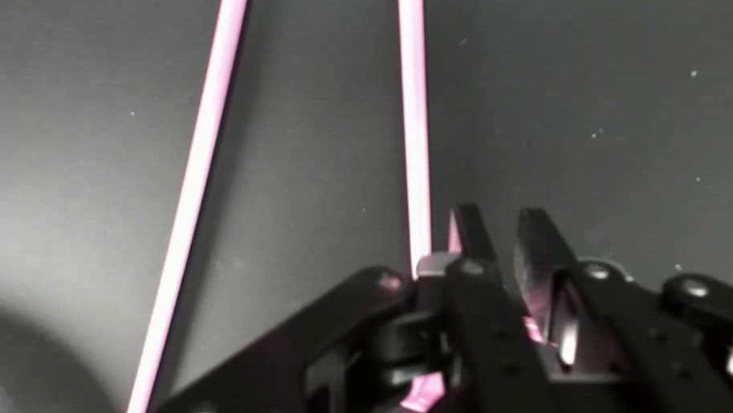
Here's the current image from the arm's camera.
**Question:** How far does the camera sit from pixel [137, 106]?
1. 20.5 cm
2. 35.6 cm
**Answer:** 1

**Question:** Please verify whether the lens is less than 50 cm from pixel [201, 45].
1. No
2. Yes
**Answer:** 2

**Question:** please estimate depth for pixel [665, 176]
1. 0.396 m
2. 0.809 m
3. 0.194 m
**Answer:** 3

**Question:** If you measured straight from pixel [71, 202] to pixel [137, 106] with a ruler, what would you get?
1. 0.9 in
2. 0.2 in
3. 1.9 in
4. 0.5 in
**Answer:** 3

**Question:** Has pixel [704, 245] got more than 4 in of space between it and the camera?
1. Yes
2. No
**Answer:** 1

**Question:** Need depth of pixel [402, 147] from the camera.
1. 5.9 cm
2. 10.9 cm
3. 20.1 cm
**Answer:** 3

